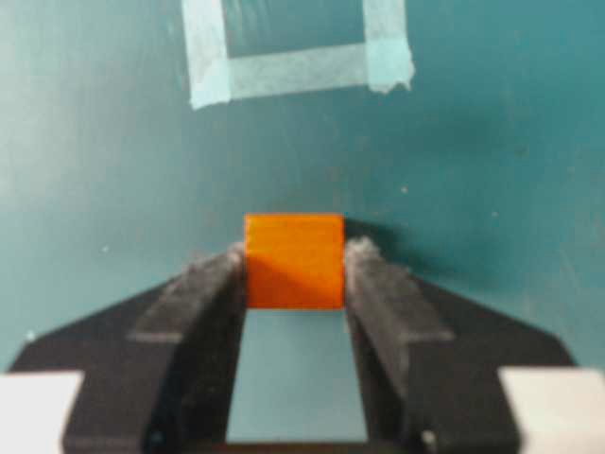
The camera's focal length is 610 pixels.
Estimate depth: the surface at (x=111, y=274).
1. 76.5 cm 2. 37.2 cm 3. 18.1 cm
3
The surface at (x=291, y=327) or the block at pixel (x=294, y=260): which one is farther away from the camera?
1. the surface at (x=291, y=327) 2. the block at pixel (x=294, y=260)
1
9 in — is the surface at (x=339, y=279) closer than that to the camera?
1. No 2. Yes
2
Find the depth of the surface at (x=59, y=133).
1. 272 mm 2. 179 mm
2
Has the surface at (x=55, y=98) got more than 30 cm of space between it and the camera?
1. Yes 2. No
2
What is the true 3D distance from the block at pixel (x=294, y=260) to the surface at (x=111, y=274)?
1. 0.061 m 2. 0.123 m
1
